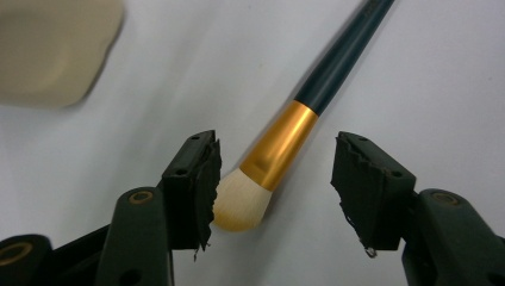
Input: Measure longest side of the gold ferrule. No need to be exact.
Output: 2 inches
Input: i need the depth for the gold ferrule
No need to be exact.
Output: 5 inches
